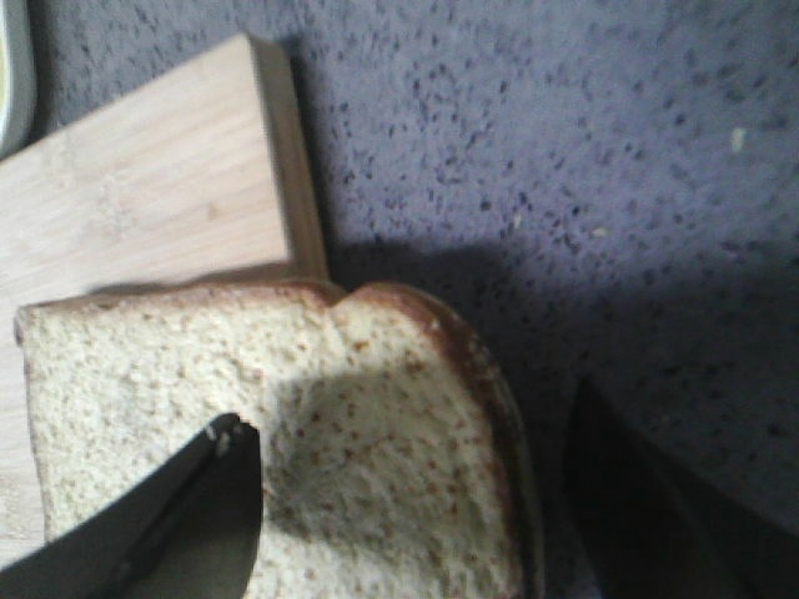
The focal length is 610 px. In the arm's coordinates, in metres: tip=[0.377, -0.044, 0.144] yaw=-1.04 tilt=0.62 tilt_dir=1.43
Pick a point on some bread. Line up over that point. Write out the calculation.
Bread: at (397, 486)
Where the gripper would land: (415, 451)
Offset right in the picture ≈ -0.005 m
Offset up in the picture ≈ -0.008 m
Picture right, in the arm's axes = (cos(yaw), sin(yaw)) = (cos(-1.04), sin(-1.04)) = (0.506, -0.862)
Picture up, in the arm's axes = (-sin(yaw), cos(yaw)) = (0.862, 0.506)
Move = offset right × picture right + offset up × picture up = -0.005 × (0.506, -0.862) + (-0.008) × (0.862, 0.506) = (-0.009, 0.000) m
New position = tip + move = (0.377, -0.044) + (-0.009, 0.000) = (0.368, -0.044) m
Length of the move = √((-0.009)² + 0.000²) = 0.009 m
Lined up before the move (within 0.02 m)? 0.009 < 0.02, so yes
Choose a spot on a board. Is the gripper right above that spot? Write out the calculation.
Board: at (179, 184)
Where the gripper would land: (415, 451)
Offset right in the picture ≈ -0.081 m
Offset up in the picture ≈ 0.061 m
Picture right, in the arm's axes = (cos(yaw), sin(yaw)) = (cos(-1.04), sin(-1.04)) = (0.506, -0.862)
Picture up, in the arm's axes = (-sin(yaw), cos(yaw)) = (0.862, 0.506)
Move = offset right × picture right + offset up × picture up = -0.081 × (0.506, -0.862) + 0.061 × (0.862, 0.506) = (0.012, 0.101) m
New position = tip + move = (0.377, -0.044) + (0.012, 0.101) = (0.389, 0.057) m
Length of the move = √(0.012² + 0.101²) = 0.102 m
Lined up (within 0.02 m)? 0.102 ≥ 0.02, so no
